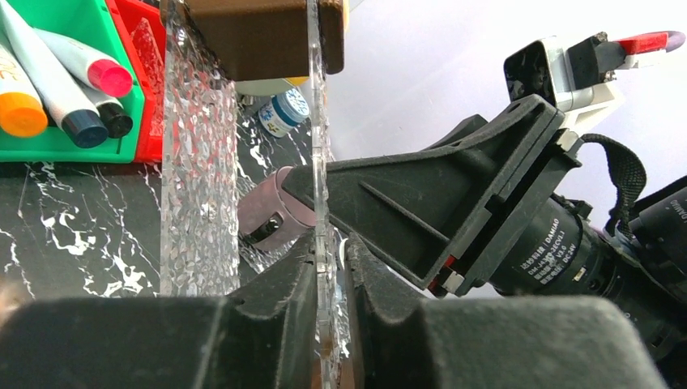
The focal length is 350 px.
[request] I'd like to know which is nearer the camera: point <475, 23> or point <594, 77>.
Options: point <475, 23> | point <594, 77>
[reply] point <594, 77>
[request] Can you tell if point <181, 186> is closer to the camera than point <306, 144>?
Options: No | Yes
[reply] Yes
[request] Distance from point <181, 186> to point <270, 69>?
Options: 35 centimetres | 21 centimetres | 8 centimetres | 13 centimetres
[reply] 8 centimetres
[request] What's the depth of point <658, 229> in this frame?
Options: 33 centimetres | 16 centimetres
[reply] 16 centimetres
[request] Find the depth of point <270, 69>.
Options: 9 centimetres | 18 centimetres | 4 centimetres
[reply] 18 centimetres
